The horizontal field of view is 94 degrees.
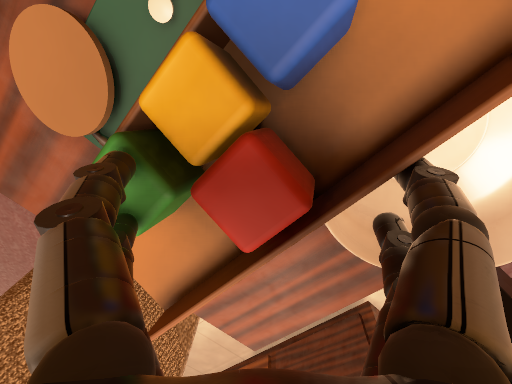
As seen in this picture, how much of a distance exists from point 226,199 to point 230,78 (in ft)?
0.19

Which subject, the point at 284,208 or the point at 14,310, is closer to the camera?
the point at 284,208

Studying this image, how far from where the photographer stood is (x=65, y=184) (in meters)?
0.33

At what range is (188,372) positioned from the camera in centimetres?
205.5

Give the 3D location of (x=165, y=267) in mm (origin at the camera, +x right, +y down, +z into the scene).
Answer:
(-82, 68, 218)

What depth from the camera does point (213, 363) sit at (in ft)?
6.41

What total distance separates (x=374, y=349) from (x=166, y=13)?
27.6 centimetres

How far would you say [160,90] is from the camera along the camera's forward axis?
0.12 m

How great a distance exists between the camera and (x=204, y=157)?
0.407ft

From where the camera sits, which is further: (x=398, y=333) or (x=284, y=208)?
(x=284, y=208)

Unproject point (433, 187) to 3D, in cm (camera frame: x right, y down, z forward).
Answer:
(6.5, -0.2, 8.9)

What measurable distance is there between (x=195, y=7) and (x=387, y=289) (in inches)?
10.26

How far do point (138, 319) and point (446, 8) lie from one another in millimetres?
177

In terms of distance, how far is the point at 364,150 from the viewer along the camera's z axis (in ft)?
0.48

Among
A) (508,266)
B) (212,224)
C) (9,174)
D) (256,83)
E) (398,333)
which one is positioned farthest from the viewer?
(508,266)

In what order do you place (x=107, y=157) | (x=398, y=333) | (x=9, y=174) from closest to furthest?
(x=398, y=333) < (x=107, y=157) < (x=9, y=174)

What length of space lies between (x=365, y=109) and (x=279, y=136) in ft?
0.17

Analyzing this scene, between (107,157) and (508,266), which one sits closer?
(107,157)

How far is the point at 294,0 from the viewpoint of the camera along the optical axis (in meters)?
0.09

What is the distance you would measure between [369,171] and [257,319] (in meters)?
0.40

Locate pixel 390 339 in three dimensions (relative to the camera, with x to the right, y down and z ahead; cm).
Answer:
(2.6, 2.8, 4.6)

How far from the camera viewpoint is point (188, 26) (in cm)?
11.5

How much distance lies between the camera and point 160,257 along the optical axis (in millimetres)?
215
